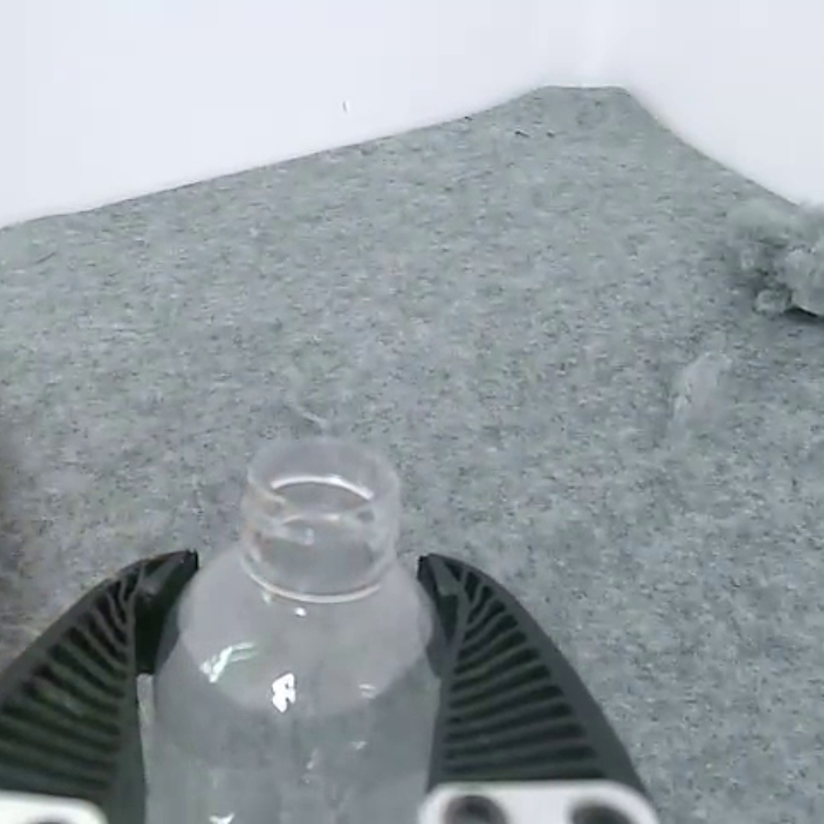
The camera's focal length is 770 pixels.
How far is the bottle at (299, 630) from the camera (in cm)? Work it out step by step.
Physical size: about 4.0 cm
Endpoints: (165, 630), (433, 630)
Size in pixels = 433 - 165 = 268 px
Distance from the camera = focal length * physical size / size in pixels = 770 * 4.0 / 268 = 11.5 cm
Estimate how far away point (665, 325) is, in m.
0.396
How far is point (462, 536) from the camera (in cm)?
30.0
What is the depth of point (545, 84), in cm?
58.3
